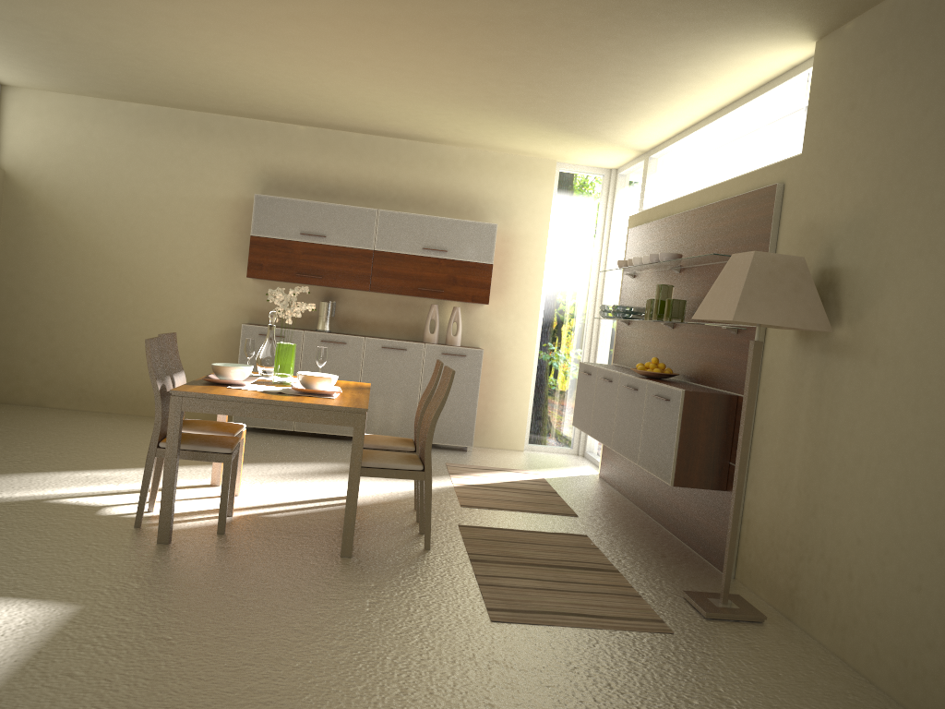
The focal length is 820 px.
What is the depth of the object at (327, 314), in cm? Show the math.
Edges: (327, 301), (324, 331)
Real span ≈ 29.9 cm
Apparent span = sqrt((327 - 324)^2 + (331 - 301)^2) = 30 px
Depth = focal length * real span / apparent span = 820 * 29.9 / 30 = 817.3 cm
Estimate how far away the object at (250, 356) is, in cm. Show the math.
Edges: (248, 337), (252, 370)
Real span ≈ 21.6 cm
Apparent span = sqrt((252 - 248)^2 + (370 - 337)^2) = 33 px
Depth = focal length * real span / apparent span = 820 * 21.6 / 33 = 536.7 cm
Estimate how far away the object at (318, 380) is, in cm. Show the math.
Edges: (298, 377), (337, 380)
Real span ≈ 22.8 cm
Apparent span = sqrt((337 - 298)^2 + (380 - 377)^2) = 39 px
Depth = focal length * real span / apparent span = 820 * 22.8 / 39 = 479.4 cm
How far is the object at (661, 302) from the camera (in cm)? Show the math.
Edges: (664, 284), (661, 320)
Real span ≈ 25.8 cm
Apparent span = sqrt((664 - 661)^2 + (320 - 284)^2) = 36 px
Depth = focal length * real span / apparent span = 820 * 25.8 / 36 = 587.7 cm
